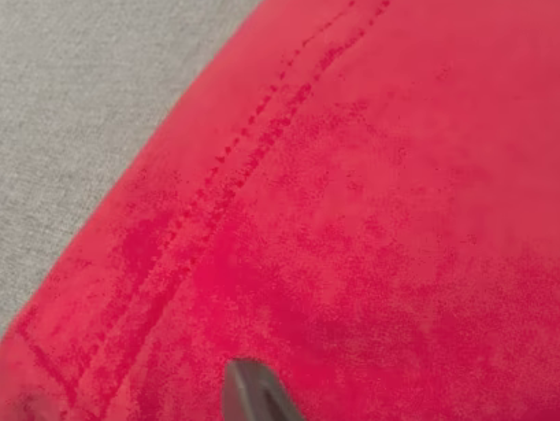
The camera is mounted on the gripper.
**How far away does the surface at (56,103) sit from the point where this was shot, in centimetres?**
20.8

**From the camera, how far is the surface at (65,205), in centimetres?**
17.9

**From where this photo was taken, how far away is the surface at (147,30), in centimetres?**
21.7

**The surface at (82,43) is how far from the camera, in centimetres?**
22.5

